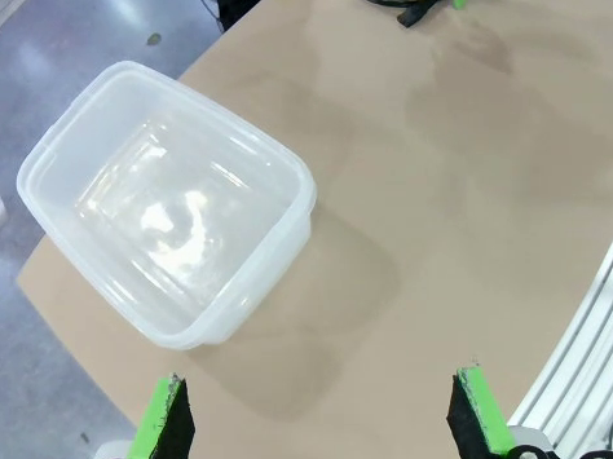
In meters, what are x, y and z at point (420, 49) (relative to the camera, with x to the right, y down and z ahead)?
(0.152, -0.245, 0.591)

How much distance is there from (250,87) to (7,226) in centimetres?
173.3

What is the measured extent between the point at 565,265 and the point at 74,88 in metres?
2.244

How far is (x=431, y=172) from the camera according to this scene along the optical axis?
20.36 inches

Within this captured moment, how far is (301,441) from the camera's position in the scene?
1.411 ft

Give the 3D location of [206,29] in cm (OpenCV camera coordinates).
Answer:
(-45.6, -91.4, 197.5)

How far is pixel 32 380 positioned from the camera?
1.492m

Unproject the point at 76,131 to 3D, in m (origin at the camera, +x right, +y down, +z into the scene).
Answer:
(-0.283, -0.125, 0.527)

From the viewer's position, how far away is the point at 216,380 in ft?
1.537

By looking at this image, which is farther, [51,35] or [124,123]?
[51,35]

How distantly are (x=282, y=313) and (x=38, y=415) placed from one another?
1.475m

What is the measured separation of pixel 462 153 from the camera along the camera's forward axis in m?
0.520

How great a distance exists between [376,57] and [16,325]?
5.608 feet

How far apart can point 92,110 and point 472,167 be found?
459 mm

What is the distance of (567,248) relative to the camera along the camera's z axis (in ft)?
1.493

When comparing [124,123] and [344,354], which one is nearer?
[344,354]

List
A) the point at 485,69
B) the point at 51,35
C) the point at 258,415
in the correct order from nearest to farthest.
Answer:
the point at 258,415, the point at 485,69, the point at 51,35

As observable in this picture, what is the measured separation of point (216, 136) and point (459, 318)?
1.053 feet

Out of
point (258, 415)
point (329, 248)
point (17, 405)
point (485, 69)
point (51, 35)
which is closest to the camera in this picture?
point (258, 415)

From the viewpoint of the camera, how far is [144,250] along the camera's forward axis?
1.765 ft

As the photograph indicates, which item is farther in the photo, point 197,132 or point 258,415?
point 197,132

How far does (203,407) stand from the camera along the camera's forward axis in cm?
46.0

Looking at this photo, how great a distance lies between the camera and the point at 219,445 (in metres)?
0.442
